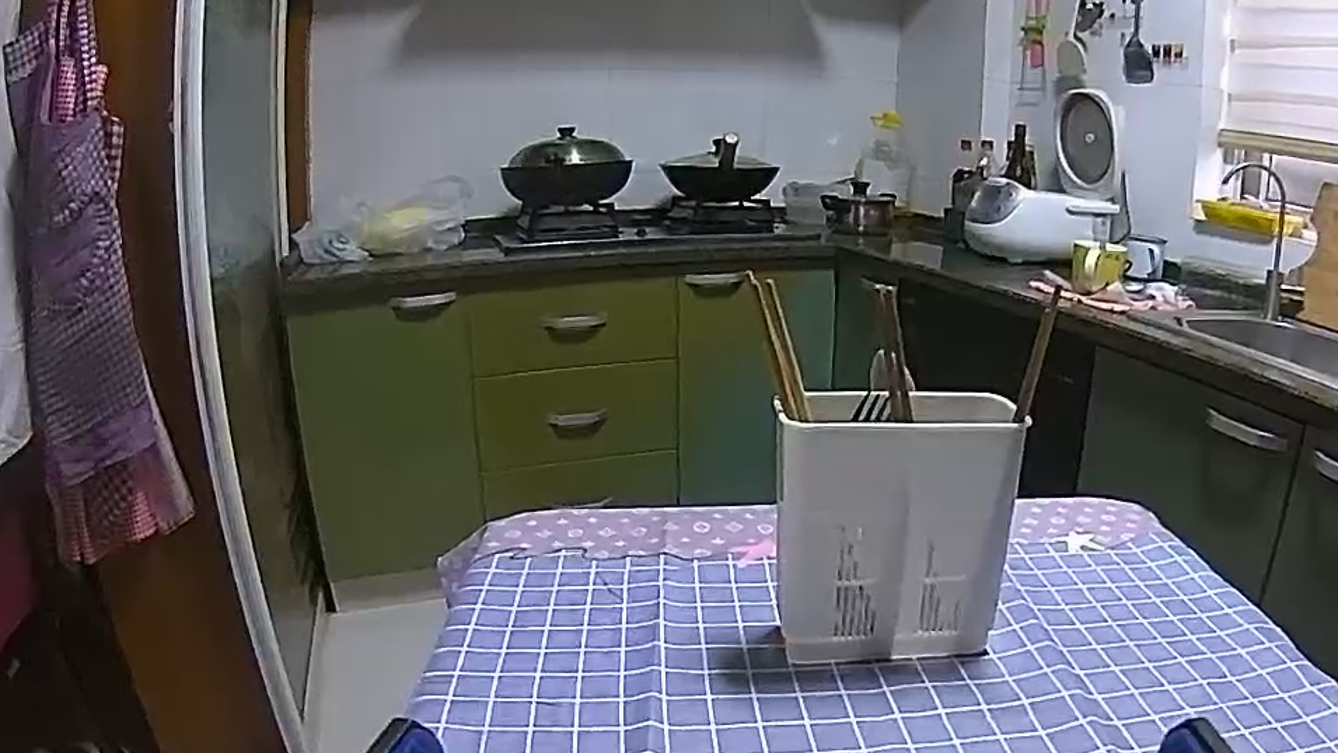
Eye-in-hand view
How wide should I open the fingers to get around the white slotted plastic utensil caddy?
roughly 5.4 inches
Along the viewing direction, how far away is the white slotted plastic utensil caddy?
roughly 19.5 inches
